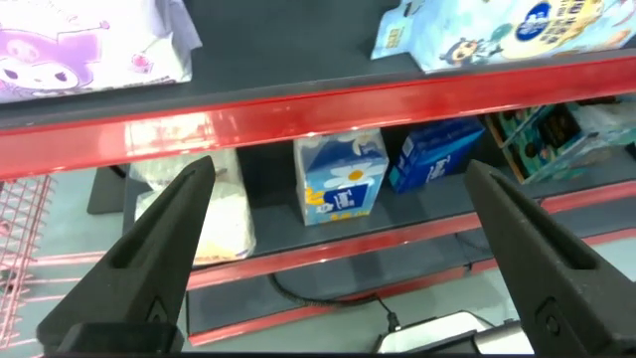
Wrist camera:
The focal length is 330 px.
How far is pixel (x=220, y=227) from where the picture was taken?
52.7 cm

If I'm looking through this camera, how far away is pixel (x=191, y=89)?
27.7 cm

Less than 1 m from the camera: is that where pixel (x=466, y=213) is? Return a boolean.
true

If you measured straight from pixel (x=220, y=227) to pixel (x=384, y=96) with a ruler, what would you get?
34.7 cm

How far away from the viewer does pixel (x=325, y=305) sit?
100.0 cm

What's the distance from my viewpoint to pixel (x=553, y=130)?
62.8 cm

